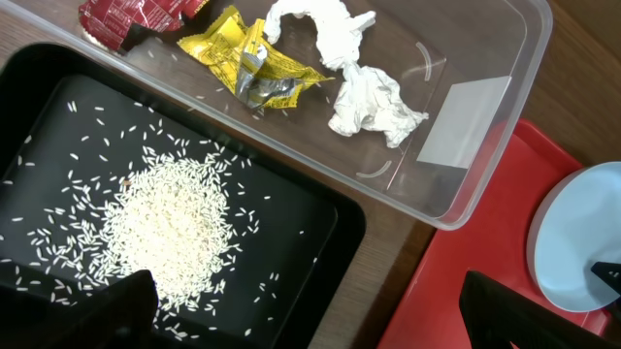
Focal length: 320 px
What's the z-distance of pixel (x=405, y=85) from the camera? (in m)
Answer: 0.309m
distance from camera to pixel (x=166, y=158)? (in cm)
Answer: 25.1cm
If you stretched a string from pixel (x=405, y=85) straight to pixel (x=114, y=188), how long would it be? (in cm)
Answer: 27.1cm
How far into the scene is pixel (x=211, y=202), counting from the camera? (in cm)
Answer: 26.4cm
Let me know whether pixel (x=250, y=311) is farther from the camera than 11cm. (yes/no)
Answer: Yes
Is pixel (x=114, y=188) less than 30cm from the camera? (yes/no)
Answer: Yes
